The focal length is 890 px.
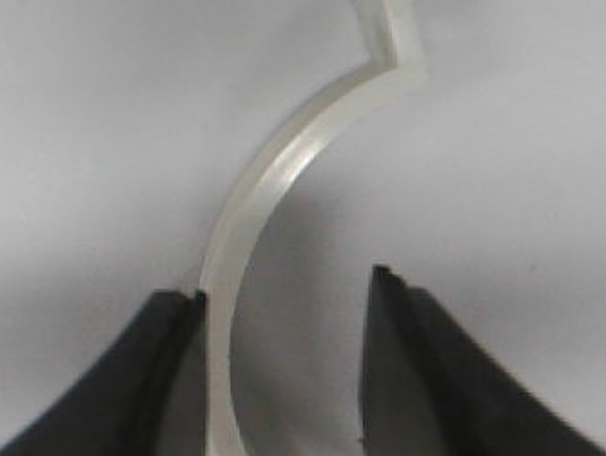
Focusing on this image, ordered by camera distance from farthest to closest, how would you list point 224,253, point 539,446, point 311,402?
point 311,402, point 224,253, point 539,446

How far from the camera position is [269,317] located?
19.6 centimetres

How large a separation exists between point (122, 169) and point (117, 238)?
0.048ft

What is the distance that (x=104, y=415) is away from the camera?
8.7cm

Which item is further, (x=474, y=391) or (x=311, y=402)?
(x=311, y=402)

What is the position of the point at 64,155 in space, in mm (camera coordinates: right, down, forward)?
(-49, -15, 182)

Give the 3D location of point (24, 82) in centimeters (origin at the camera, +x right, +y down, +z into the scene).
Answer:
(-5.6, -2.9, 17.8)

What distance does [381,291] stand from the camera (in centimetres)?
12.4

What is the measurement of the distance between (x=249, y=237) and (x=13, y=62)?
5.9cm

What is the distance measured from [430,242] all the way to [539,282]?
0.091ft

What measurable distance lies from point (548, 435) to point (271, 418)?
4.74 inches

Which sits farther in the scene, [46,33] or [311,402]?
[311,402]

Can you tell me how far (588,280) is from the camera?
0.209 meters

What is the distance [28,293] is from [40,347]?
12mm

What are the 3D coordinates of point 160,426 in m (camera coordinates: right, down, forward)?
(-0.014, 0.019, 0.090)

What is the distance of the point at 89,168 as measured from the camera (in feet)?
0.602

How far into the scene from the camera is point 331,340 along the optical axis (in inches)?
7.87

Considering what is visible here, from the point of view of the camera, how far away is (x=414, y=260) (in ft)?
0.658

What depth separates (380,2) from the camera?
172mm

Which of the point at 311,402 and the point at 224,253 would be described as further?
the point at 311,402

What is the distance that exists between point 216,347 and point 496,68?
0.279ft

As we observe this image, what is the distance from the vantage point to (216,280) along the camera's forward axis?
6.91 inches

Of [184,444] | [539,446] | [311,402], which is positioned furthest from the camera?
[311,402]
